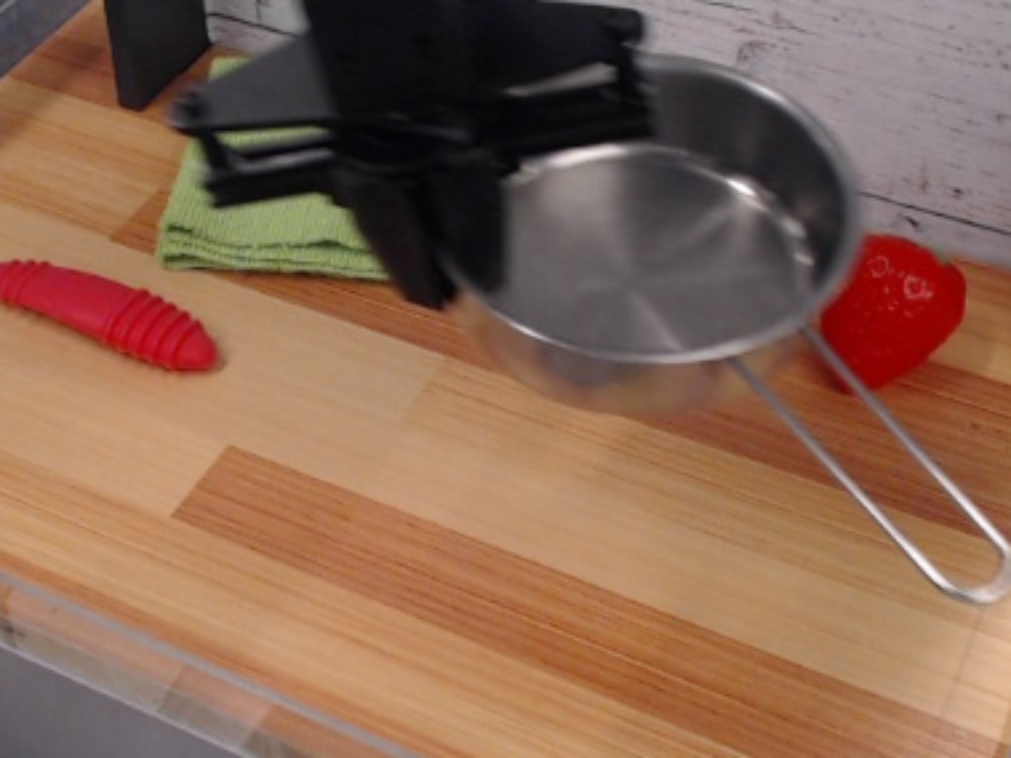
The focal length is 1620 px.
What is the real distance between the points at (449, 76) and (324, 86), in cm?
3.0
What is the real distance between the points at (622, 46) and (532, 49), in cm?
1.9
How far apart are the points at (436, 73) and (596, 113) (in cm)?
4.0
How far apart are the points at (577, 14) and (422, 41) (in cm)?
3.8
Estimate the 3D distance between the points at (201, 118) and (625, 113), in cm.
9.2
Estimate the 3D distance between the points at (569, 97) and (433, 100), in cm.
3.5
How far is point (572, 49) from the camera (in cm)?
33.8
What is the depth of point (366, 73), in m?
0.333
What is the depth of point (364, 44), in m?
0.327
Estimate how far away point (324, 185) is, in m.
0.367
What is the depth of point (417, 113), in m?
0.339
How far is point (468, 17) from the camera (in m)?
0.352
